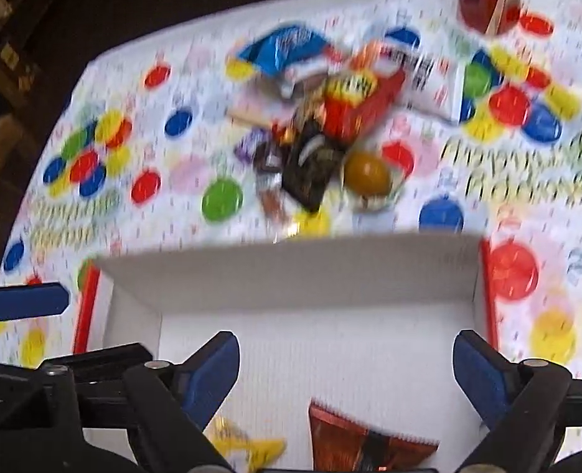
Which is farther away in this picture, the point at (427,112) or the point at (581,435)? the point at (427,112)
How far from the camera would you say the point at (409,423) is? 12.4 inches
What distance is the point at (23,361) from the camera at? 17.4 inches
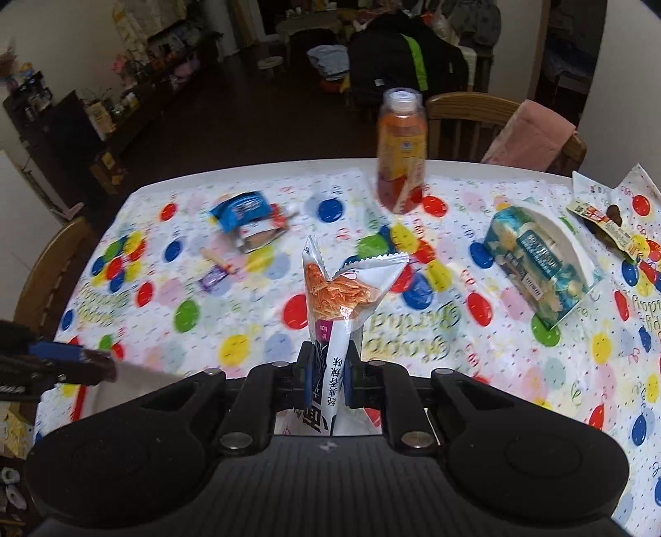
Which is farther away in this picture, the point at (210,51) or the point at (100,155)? the point at (210,51)
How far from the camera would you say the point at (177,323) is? 16.0 inches
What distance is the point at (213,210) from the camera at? 17.5 inches
